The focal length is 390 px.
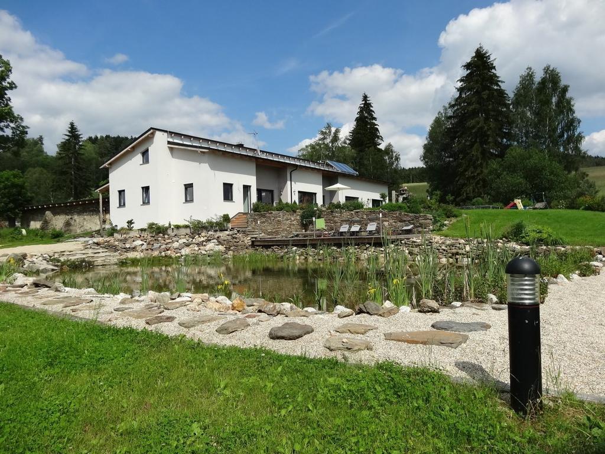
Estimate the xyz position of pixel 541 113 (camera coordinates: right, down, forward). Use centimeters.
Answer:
(1937, -922, 3130)

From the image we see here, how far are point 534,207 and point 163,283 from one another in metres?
22.4

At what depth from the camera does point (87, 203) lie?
27.6 meters

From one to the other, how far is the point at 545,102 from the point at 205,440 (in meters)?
37.0

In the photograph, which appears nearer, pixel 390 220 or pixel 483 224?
pixel 483 224

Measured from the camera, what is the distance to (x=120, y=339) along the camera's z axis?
159 inches

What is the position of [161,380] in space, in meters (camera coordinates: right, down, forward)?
(-1.10, 1.20, 3.01)

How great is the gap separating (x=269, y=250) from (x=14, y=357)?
15.1m

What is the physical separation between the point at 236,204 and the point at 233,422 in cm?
2097

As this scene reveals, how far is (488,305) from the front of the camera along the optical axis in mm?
5602

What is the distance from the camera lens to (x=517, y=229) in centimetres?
1459

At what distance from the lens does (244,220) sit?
2117 centimetres

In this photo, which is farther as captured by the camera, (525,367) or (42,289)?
(42,289)

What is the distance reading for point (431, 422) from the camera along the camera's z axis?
7.58 feet

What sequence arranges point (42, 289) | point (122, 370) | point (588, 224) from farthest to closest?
1. point (588, 224)
2. point (42, 289)
3. point (122, 370)

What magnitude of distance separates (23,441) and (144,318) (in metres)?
3.13

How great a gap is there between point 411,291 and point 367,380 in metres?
4.78

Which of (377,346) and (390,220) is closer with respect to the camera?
(377,346)

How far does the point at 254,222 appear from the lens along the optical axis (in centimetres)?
2100

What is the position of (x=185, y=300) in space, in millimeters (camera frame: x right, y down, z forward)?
(-1985, 1235, 6535)

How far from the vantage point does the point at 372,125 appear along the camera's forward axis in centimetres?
4775

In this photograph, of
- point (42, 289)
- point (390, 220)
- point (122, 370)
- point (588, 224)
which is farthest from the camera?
point (390, 220)

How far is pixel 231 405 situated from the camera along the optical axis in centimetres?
261
